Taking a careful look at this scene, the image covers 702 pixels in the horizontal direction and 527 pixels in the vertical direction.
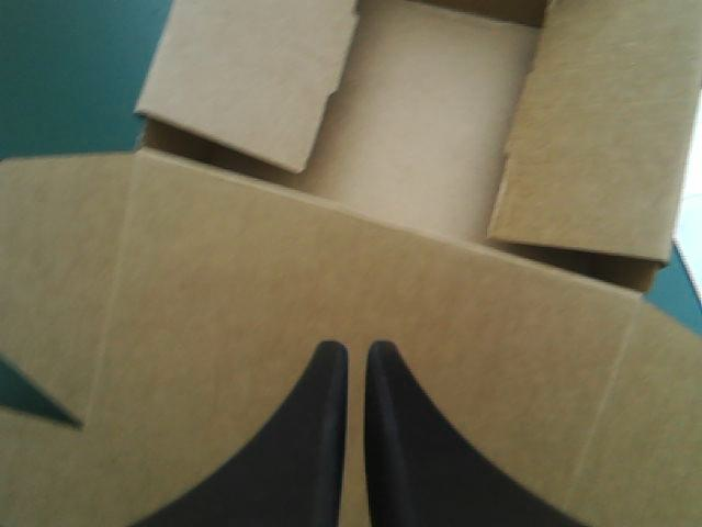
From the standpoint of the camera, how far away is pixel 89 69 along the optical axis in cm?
42.8

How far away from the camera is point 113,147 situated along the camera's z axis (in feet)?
1.367

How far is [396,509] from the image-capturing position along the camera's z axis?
0.064 m

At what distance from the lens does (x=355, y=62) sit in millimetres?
420

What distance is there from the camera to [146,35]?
16.92 inches

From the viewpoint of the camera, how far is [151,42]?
427mm

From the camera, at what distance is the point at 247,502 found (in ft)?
0.208

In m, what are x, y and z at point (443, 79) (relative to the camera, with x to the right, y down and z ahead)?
(0.072, -0.120, 0.413)

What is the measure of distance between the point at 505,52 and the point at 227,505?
16.29 inches

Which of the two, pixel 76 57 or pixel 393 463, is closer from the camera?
pixel 393 463

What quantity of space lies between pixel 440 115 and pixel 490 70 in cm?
5.2

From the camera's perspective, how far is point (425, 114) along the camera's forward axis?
408 mm

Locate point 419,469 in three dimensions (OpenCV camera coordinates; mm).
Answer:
(9, 31, 73)

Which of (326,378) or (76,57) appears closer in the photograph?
(326,378)

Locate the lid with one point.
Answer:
(330,286)

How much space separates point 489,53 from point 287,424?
390 mm

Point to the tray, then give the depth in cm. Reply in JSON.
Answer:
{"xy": [428, 122], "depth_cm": 40.6}

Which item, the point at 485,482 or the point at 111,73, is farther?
the point at 111,73

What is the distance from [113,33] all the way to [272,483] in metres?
0.448
